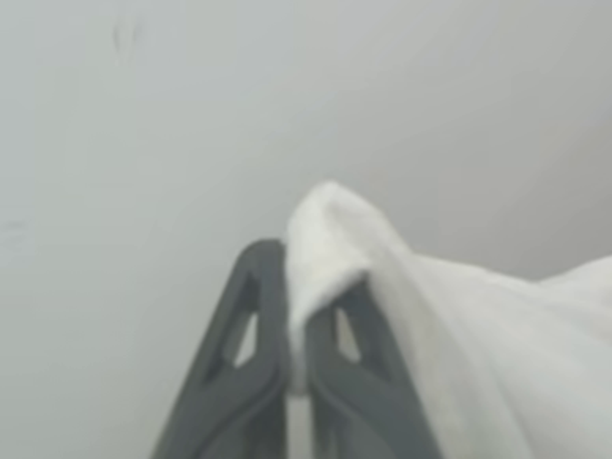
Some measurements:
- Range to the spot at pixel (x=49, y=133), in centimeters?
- Around 48.6 cm.
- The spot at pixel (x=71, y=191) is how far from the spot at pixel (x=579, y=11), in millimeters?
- Around 362 mm.
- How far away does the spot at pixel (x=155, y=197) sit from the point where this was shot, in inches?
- Around 20.2 in.
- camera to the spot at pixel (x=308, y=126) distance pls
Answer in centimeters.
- Around 51.3 cm.
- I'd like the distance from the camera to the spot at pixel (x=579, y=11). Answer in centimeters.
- Around 51.8 cm.
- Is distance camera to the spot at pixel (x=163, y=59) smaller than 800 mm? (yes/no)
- Yes.
